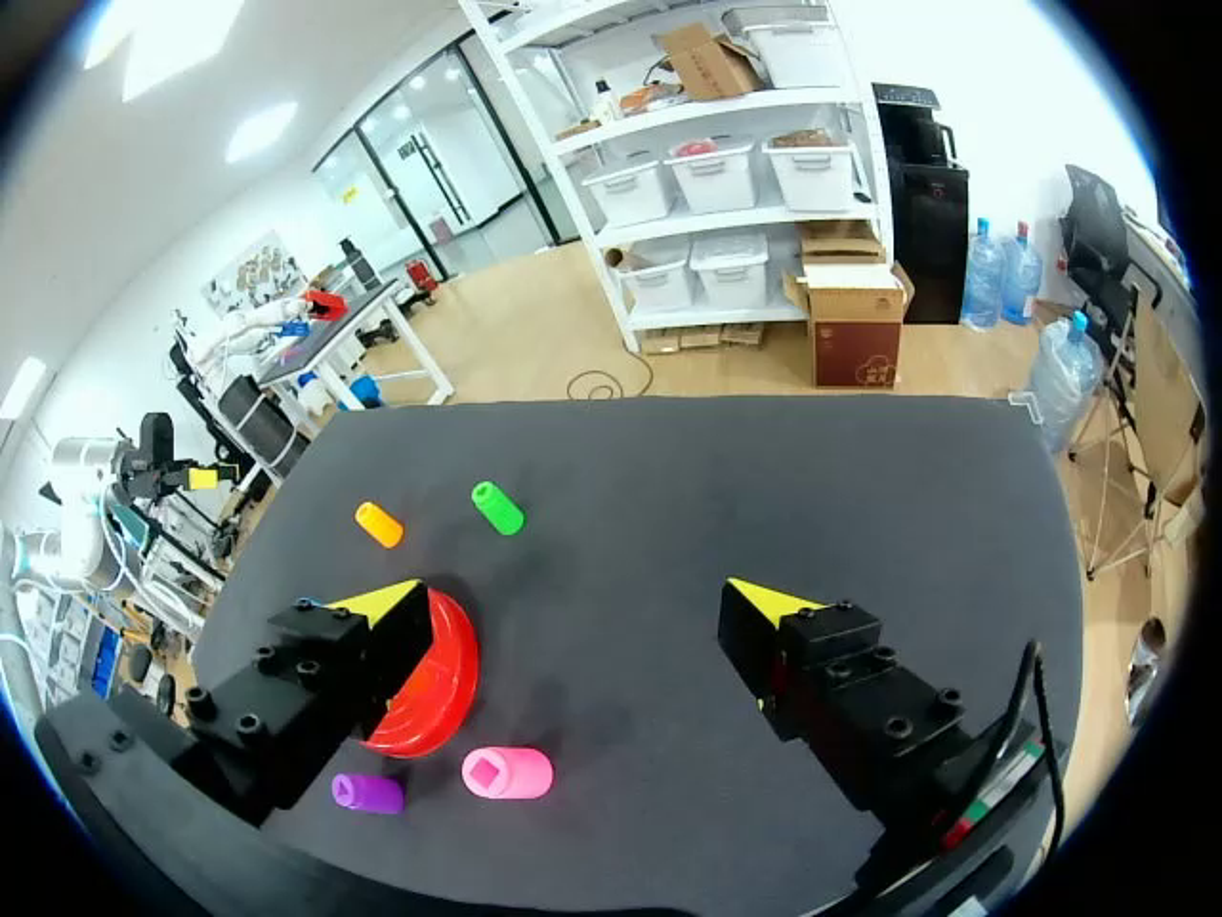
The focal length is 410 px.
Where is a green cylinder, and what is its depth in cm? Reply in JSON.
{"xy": [489, 497], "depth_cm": 34.7}
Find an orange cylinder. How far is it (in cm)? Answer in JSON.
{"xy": [375, 520], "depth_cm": 41.0}
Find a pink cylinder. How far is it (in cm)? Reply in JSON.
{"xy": [493, 772], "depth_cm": 18.4}
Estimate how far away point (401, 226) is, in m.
3.871
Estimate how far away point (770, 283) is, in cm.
147.7
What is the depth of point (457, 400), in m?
2.134
